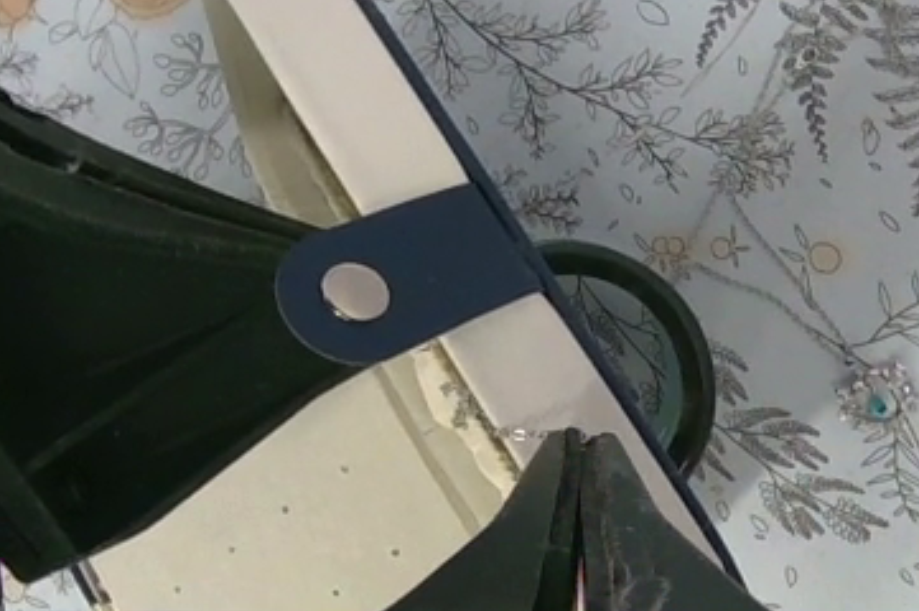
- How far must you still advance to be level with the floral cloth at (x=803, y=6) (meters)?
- About 0.157 meters.
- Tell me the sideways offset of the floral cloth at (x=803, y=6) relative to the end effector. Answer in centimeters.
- Right 5.8 centimeters.
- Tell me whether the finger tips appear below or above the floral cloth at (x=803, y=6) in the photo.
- Below.
